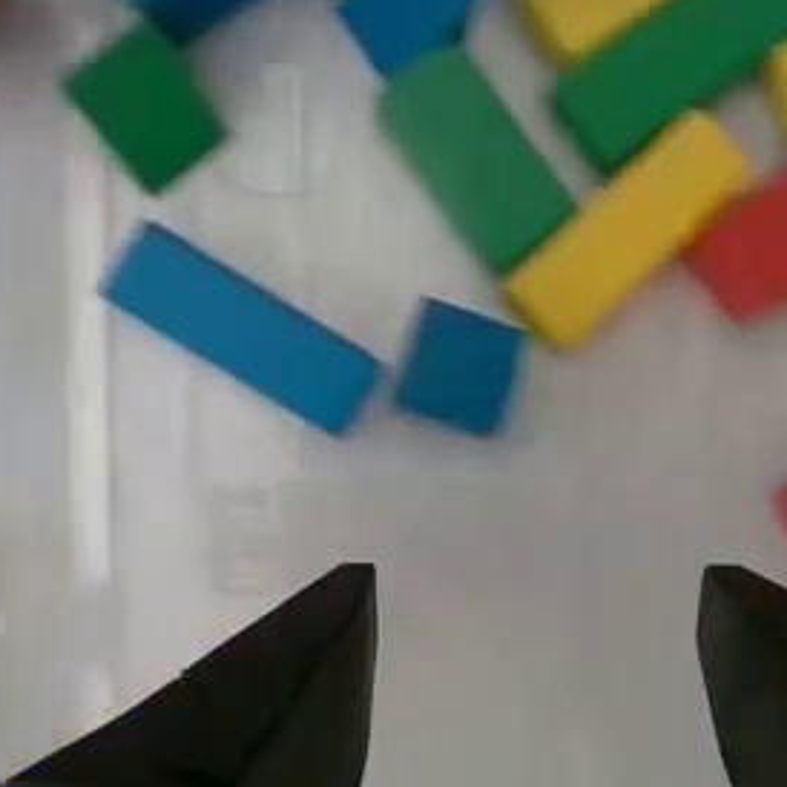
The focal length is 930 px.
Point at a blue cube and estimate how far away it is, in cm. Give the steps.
Position in the image: (458, 366)
Endpoints: (443, 425), (478, 315)
Size in pixels = sqrt((478 - 443)^2 + (425 - 315)^2) = 115 px
Actual size: about 3.0 cm
Depth = focal length * actual size / size in pixels = 930 * 3.0 / 115 = 24.3 cm
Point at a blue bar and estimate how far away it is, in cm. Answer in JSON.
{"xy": [242, 328], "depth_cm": 25.3}
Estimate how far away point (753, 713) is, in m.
0.090
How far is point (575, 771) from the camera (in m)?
0.274
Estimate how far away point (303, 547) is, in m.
0.269
